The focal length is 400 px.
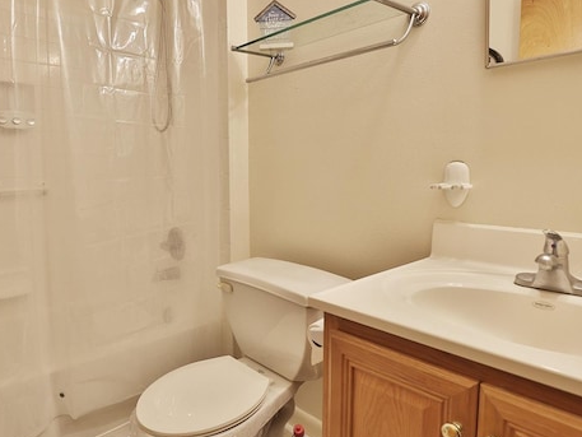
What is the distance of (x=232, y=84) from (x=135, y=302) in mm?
969

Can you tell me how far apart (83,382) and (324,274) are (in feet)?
3.07

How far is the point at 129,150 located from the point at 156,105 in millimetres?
215

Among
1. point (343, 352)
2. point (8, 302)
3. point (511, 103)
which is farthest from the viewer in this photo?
point (8, 302)

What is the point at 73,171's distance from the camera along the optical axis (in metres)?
1.31

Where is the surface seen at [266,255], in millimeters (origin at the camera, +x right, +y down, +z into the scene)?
(-109, 155, 1714)

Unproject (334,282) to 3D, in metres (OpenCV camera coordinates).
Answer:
(0.13, 0.20, 1.31)

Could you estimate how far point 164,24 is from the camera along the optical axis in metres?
1.51

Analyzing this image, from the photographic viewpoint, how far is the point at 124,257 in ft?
4.82

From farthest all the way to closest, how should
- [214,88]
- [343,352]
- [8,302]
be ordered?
[214,88] > [8,302] > [343,352]

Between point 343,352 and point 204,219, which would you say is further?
point 204,219

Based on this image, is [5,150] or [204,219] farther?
[204,219]

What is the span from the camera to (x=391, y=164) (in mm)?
1273

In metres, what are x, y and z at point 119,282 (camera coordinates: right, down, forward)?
(-0.65, 0.24, 1.46)

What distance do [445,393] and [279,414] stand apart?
912mm

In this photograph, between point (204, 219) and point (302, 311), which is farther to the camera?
point (204, 219)

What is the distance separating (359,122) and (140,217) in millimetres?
872

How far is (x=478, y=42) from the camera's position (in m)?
1.08

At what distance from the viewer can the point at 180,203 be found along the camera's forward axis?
5.28 feet

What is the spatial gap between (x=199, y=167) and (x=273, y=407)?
94cm

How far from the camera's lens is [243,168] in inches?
68.5

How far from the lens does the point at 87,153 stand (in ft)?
4.41

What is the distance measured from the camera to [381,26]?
4.18ft
